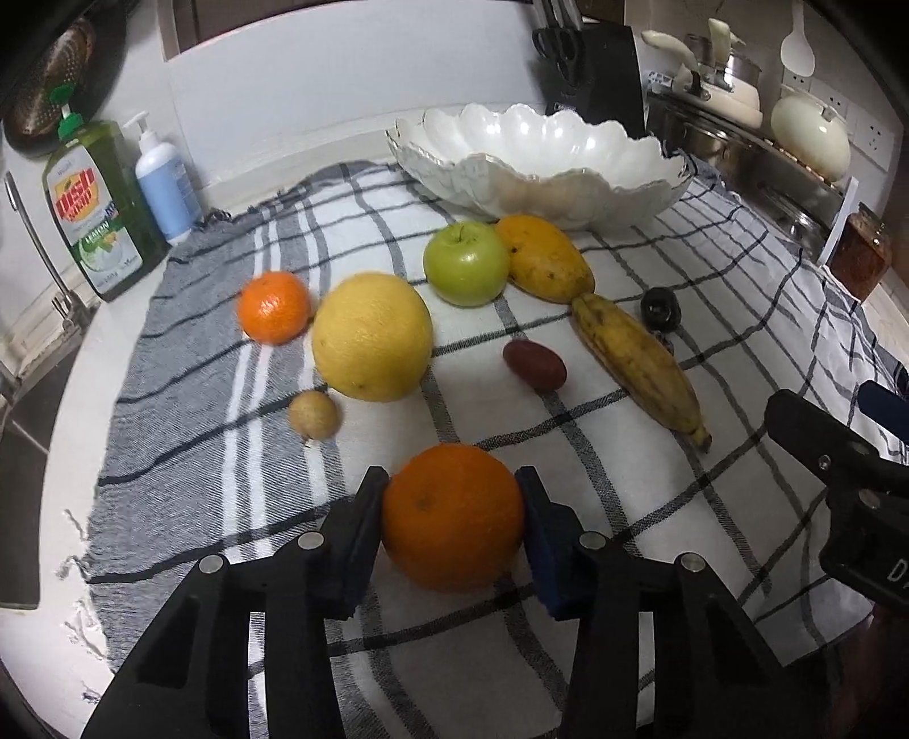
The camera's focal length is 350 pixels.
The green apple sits 6.8 inches from the camera.
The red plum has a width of 0.8 inches.
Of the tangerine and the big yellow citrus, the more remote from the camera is the tangerine.
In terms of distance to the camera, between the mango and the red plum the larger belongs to the mango.
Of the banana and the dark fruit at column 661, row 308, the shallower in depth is the banana.
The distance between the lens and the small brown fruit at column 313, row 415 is 5.6 inches.
